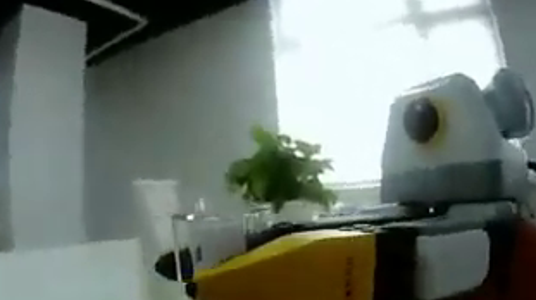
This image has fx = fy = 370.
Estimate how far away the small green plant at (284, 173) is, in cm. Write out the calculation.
True size ≈ 30.2 cm
Edges: (239, 159), (326, 187)
Apparent size = √((326 - 239)² + (187 - 159)²) = 91 px
Distance from the camera = focal length × true size / apparent size = 370 × 30.2 / 91 = 122.8 cm
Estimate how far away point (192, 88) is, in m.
3.15
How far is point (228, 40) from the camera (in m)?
3.00
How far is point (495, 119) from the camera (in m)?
0.14
